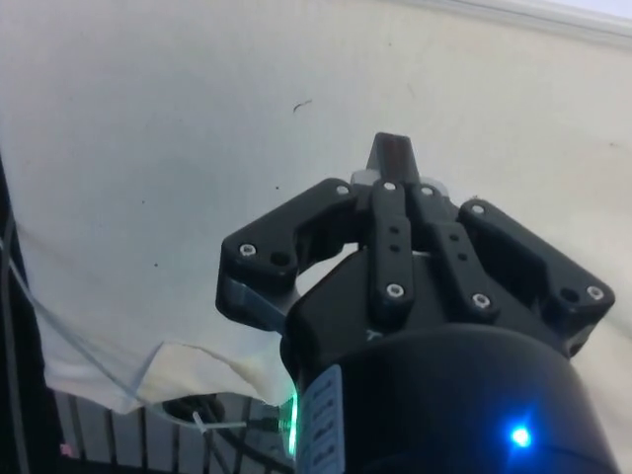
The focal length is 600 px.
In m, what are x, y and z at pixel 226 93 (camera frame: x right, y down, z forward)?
(-0.064, -0.108, 0.423)

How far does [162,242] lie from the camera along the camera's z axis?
0.524 metres

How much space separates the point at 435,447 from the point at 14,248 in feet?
1.754

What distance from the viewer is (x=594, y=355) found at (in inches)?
22.55

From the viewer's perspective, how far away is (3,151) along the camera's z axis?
46.9 centimetres

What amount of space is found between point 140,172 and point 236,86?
0.371ft

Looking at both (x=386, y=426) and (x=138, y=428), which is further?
(x=138, y=428)

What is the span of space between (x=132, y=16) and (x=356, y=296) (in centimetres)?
32.0

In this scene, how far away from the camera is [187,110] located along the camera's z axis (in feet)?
1.421

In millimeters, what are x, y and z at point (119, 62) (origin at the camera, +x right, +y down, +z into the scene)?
(-135, -126, 412)

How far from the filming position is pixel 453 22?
1.245ft

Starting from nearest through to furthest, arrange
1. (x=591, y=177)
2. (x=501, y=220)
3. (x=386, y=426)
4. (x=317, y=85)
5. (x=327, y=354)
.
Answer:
1. (x=386, y=426)
2. (x=327, y=354)
3. (x=501, y=220)
4. (x=317, y=85)
5. (x=591, y=177)

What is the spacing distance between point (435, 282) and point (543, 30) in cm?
29.5

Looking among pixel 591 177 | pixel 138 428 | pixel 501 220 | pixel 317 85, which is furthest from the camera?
pixel 138 428

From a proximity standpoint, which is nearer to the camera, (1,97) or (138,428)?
(1,97)

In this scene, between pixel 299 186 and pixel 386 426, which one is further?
pixel 299 186

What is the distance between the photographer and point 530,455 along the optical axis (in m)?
0.097

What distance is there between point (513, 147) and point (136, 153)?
0.923 feet

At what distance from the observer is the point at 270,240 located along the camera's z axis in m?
0.162

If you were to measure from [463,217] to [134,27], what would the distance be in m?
0.297

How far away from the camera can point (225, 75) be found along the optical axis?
1.356 feet

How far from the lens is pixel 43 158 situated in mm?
471

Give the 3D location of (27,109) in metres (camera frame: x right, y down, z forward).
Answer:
(-0.212, -0.101, 0.441)
